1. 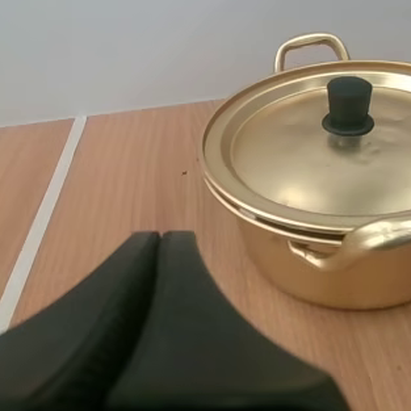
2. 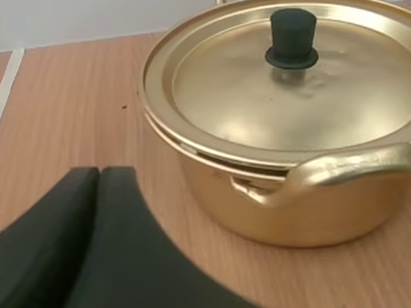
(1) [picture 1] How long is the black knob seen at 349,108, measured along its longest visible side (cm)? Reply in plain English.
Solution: It comes to about 3.3 cm.
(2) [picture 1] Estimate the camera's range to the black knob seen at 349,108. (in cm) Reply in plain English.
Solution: 26.8 cm, roughly.
